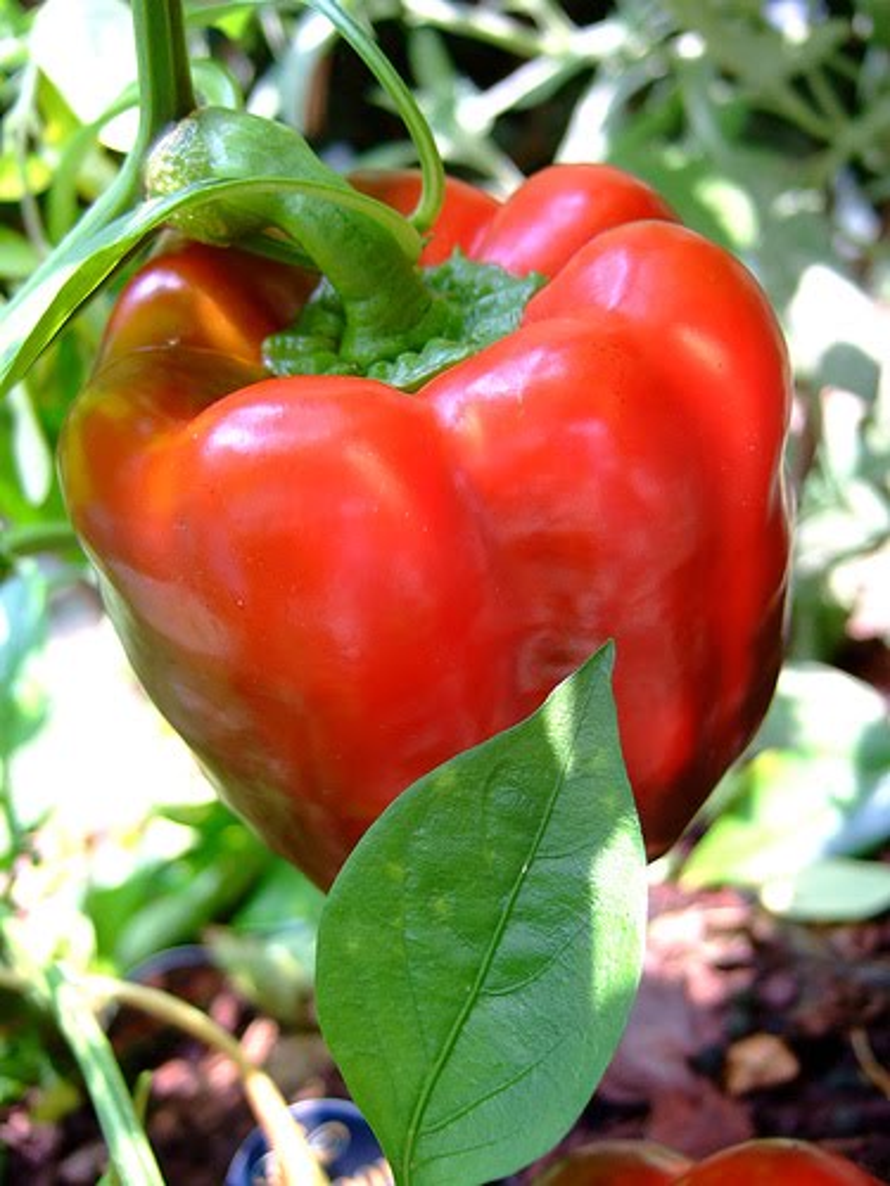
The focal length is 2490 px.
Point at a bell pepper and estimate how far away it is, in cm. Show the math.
Pixel: (445, 504)
Opposite edges: (89, 553), (779, 447)
Span in the image = sqrt((779 - 89)**2 + (553 - 447)**2) = 698 px
True span ~ 8.2 cm
Distance from the camera = focal length * true span / span in the image = 2490 * 8.2 / 698 = 29.3 cm
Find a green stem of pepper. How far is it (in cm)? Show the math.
Pixel: (307, 224)
Opposite edges: (179, 124), (437, 330)
Span in the image = sqrt((437 - 179)**2 + (330 - 124)**2) = 330 px
True span ~ 4.0 cm
Distance from the camera = focal length * true span / span in the image = 2490 * 4.0 / 330 = 30.2 cm
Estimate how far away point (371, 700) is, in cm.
28.6
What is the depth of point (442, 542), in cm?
28.4
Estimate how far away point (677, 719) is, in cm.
30.4
